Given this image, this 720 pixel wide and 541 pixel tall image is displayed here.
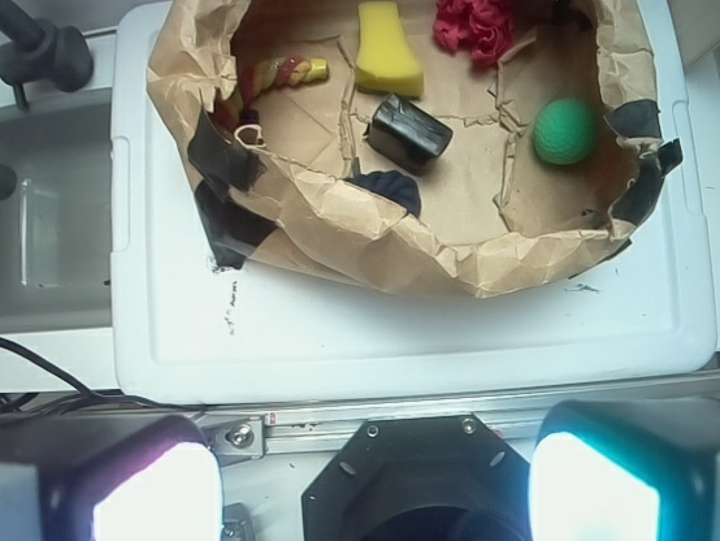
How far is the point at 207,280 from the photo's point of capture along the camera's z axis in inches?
11.39

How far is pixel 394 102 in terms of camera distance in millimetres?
259

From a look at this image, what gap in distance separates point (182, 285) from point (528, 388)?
243 mm

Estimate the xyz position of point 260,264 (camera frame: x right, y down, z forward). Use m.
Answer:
(-0.067, -0.004, 0.290)

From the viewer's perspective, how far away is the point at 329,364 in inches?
11.10

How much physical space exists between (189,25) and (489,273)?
0.18 metres

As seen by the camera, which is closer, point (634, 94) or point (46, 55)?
point (634, 94)

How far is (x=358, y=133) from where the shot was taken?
297mm

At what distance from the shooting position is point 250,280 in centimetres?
28.9

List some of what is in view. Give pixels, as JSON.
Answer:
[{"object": "black base plate", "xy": [407, 492]}, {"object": "paper basin", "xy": [394, 238]}]

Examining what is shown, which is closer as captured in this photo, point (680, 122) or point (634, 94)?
point (634, 94)

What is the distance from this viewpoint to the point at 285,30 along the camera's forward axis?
301mm

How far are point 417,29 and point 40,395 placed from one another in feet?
1.24

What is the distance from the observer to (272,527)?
272 millimetres

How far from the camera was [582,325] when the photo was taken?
0.931 feet

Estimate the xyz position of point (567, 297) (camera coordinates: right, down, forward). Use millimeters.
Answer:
(140, 18, 286)

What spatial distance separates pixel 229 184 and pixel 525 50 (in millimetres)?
225

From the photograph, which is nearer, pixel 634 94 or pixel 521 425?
pixel 634 94
